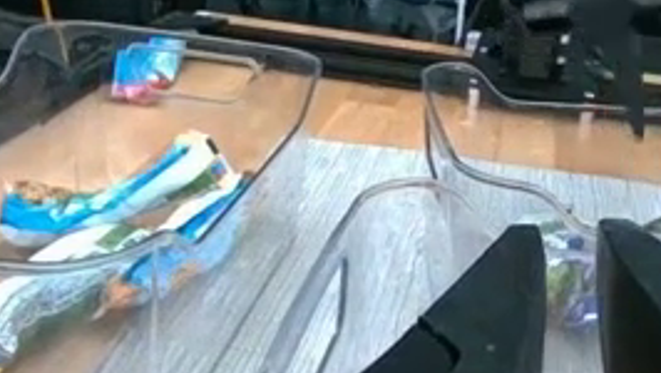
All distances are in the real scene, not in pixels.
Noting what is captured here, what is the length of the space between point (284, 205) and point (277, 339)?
16.3cm

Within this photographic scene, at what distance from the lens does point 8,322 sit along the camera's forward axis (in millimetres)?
369

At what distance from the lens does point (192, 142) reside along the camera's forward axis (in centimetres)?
46.8

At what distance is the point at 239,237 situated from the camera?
1.630 feet

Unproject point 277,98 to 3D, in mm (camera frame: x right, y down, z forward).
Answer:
(-44, -78, 719)

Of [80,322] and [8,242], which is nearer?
[80,322]

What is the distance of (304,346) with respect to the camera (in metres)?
0.402

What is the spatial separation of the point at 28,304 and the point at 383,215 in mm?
221

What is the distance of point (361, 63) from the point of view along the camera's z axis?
0.792m

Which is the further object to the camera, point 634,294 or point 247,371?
point 247,371

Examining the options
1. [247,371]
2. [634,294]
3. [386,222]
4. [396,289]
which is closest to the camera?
[634,294]

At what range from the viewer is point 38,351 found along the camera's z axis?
391mm

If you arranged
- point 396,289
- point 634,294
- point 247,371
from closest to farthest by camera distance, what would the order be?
point 634,294 → point 247,371 → point 396,289

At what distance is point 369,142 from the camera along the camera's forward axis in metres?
0.635

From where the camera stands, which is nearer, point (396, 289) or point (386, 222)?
point (396, 289)

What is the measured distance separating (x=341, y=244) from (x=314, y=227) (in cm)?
3.2

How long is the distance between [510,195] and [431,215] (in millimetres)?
57

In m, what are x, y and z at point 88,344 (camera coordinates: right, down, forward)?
(-0.107, 0.071, 0.399)

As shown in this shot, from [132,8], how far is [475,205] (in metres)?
1.855

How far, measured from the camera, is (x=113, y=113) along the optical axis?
2.188 feet

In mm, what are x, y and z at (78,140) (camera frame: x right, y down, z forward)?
(-176, -35, 613)

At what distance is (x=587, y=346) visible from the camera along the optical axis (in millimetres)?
403
